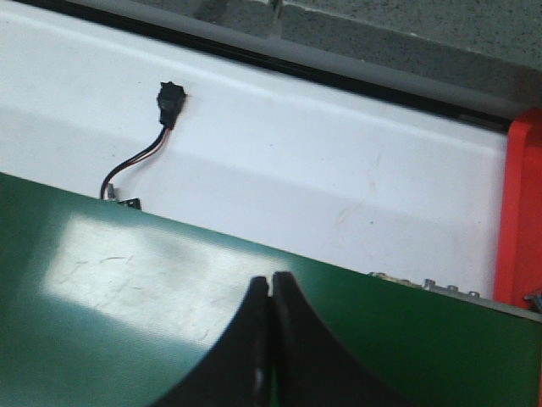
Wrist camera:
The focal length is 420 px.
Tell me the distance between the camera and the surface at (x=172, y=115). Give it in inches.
14.3
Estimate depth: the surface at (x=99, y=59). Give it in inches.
15.5
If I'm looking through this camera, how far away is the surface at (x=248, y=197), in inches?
13.7
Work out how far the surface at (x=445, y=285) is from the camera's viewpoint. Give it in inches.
12.9
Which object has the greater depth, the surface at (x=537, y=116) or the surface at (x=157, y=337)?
surface at (x=537, y=116)
